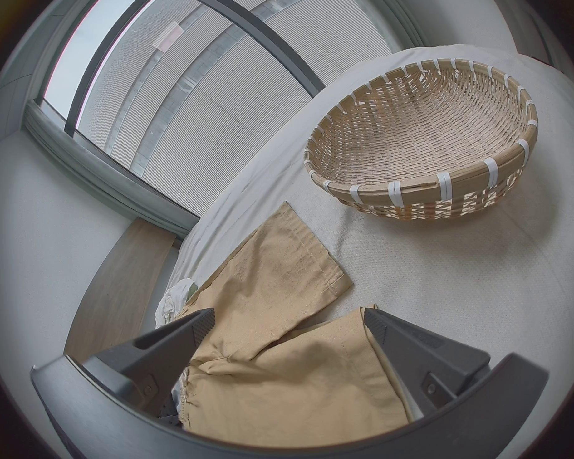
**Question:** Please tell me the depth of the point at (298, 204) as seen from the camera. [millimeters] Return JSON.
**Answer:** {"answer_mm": 306}

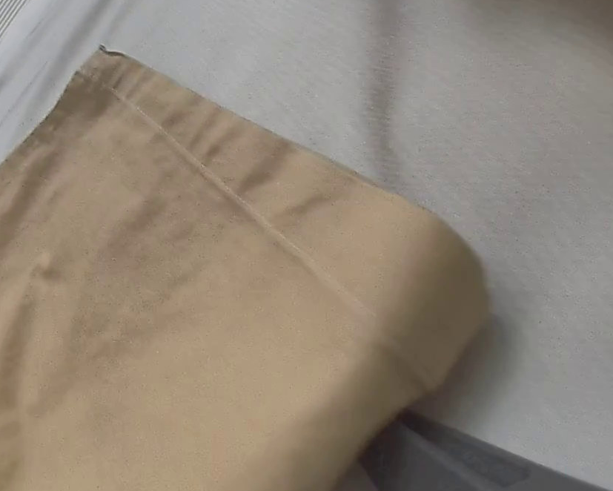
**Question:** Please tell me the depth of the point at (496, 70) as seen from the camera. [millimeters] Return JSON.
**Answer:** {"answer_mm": 91}

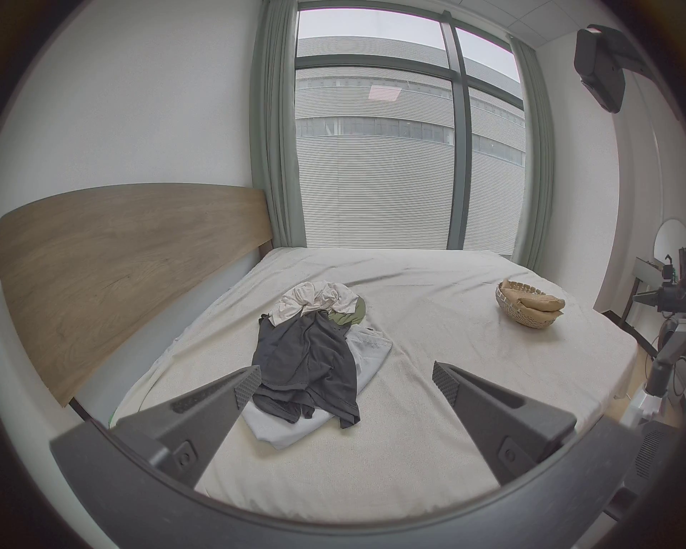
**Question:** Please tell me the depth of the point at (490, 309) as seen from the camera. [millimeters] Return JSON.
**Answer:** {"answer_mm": 605}

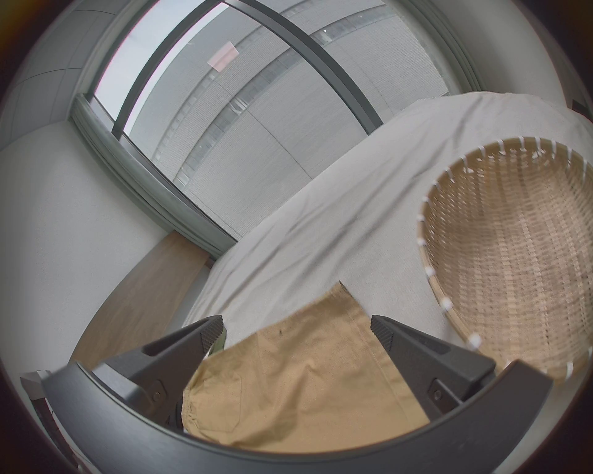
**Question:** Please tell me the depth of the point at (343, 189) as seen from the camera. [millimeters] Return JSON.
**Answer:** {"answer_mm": 524}

